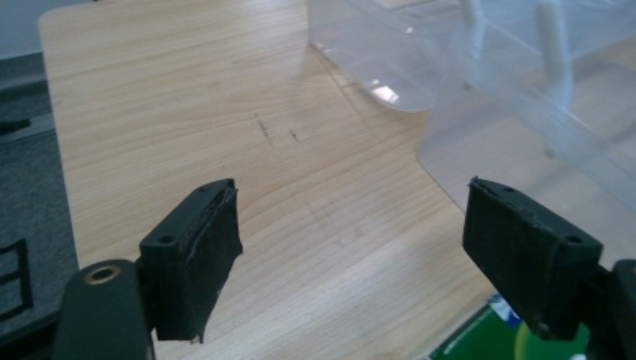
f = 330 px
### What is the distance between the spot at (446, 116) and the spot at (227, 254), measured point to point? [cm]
around 18.7 centimeters

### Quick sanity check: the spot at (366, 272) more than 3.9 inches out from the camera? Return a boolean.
true

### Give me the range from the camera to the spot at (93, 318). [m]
around 0.052 meters

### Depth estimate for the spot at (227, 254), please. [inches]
around 3.5 inches

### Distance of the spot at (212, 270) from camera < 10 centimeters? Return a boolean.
true

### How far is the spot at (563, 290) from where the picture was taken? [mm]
around 68 millimeters

